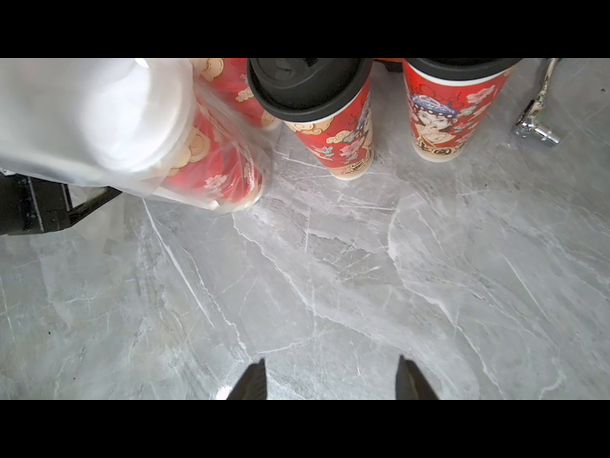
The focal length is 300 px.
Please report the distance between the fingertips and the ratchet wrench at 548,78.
36.0 cm

